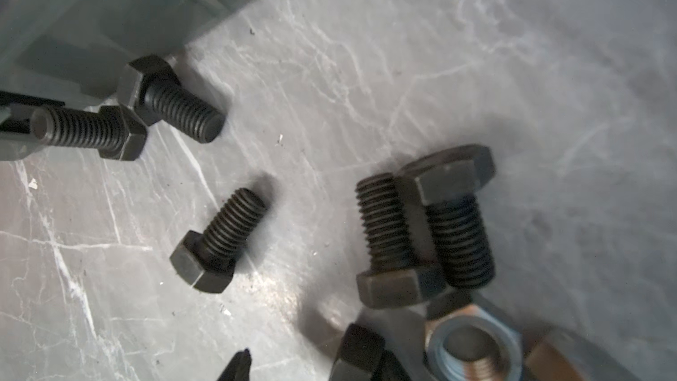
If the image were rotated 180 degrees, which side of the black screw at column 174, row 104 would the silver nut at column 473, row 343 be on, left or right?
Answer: Left.
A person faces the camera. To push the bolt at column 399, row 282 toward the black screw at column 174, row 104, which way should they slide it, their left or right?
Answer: Right.
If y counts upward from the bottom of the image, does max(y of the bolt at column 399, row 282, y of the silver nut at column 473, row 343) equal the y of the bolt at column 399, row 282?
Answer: Yes.
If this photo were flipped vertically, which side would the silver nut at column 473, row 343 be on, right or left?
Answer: Right.
